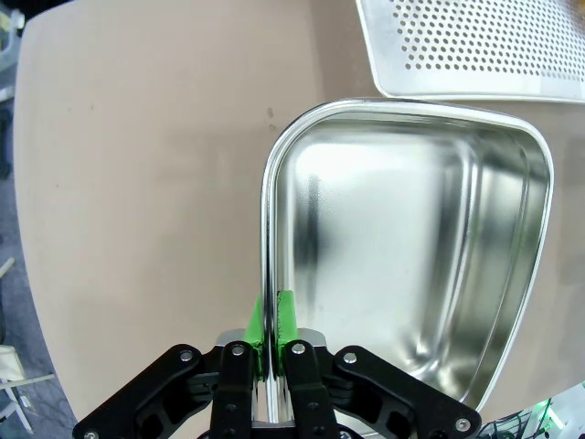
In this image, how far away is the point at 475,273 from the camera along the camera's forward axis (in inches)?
9.12

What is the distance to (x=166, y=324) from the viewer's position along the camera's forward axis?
0.330m

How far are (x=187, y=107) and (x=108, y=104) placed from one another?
9.0 centimetres

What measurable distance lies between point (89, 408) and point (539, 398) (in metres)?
0.686

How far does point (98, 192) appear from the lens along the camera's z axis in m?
0.304

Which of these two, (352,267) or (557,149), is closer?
(352,267)

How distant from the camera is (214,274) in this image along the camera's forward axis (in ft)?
1.056

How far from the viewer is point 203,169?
0.304 m

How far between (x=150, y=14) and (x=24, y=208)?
26.5cm

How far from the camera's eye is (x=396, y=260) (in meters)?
0.241

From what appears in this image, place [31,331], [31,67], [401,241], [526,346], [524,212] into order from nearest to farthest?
[524,212] < [401,241] < [31,67] < [526,346] < [31,331]

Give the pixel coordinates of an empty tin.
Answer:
[411,229]

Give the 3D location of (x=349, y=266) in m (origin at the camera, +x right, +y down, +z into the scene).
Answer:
(0.042, 0.031, 0.238)

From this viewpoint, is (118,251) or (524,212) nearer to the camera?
(524,212)

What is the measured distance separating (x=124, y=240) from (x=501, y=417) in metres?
0.570

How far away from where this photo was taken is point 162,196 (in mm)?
307

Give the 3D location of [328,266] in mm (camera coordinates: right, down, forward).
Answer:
(26, 30, 235)

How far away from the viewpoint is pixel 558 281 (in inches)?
13.21
